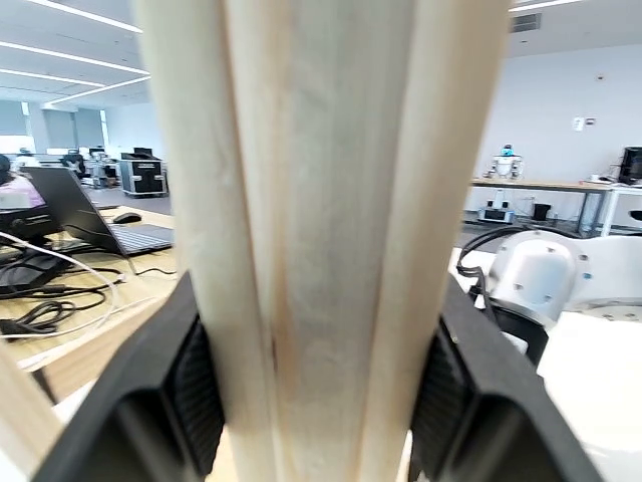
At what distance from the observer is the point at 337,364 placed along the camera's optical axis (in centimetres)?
6.3

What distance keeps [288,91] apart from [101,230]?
86.5 centimetres

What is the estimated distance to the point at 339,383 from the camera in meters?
0.07

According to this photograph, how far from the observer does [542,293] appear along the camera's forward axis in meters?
0.23

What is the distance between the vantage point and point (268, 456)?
7.8 centimetres

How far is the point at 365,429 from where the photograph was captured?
0.07 metres

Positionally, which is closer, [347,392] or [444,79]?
[444,79]

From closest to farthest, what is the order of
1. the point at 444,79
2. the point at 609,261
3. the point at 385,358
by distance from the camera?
the point at 444,79 < the point at 385,358 < the point at 609,261

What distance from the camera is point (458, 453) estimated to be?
56 mm

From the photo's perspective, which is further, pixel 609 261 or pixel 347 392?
pixel 609 261

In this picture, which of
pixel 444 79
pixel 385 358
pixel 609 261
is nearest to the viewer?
pixel 444 79

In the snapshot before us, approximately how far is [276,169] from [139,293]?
0.64 m

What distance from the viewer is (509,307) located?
0.766 feet

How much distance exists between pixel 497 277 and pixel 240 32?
0.863ft

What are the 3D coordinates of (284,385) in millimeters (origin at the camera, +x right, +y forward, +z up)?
(-8, 66, -30)

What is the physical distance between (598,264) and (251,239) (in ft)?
0.94

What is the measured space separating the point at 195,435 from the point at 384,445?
1.71 inches

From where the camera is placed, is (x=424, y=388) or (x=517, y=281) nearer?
(x=424, y=388)

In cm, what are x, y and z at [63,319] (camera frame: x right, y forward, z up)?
(-39.8, 47.5, -11.1)

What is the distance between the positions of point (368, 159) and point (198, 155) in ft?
0.09

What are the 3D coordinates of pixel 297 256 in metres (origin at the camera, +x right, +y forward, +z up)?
(-0.004, 0.053, -0.001)

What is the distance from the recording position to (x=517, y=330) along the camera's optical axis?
0.24 meters

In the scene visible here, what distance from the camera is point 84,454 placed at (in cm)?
4.2
